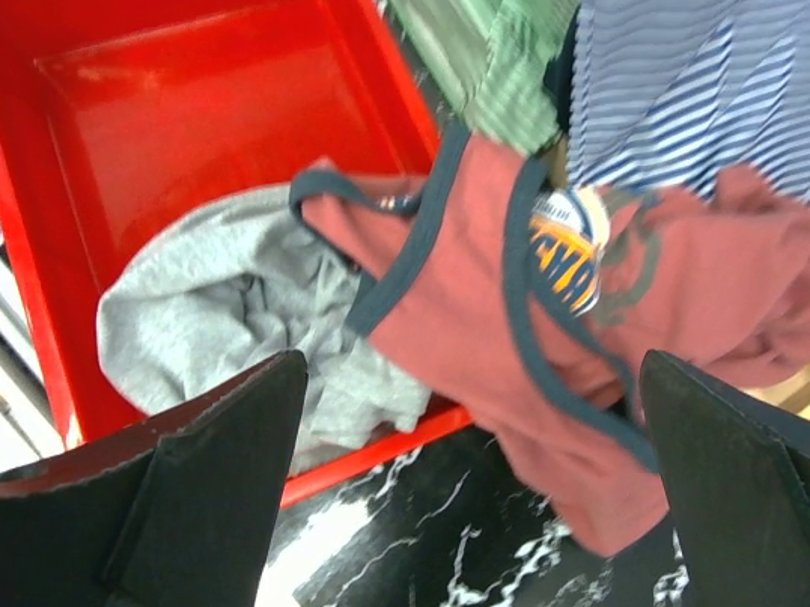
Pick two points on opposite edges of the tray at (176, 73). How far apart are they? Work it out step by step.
Real span ~ 29.1 cm
Edges: (0, 217), (421, 101)
Span in the image = sqrt((421 - 0)**2 + (217 - 101)**2) = 437 px
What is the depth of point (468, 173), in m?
0.376
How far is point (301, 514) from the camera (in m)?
0.424
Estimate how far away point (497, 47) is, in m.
0.498
